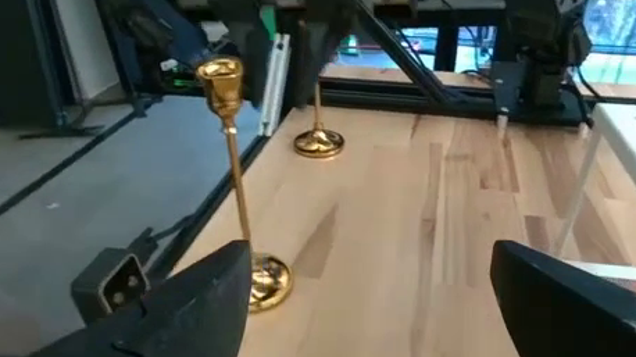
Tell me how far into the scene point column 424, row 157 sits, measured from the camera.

0.556 metres

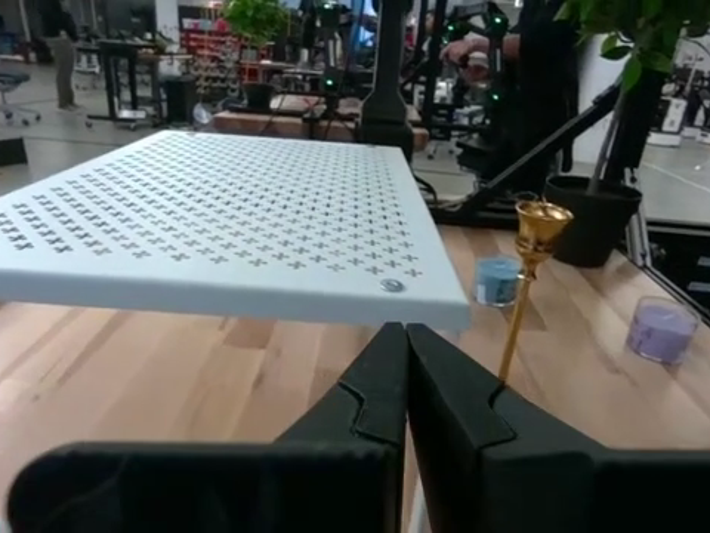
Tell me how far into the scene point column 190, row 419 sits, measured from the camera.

0.326 metres

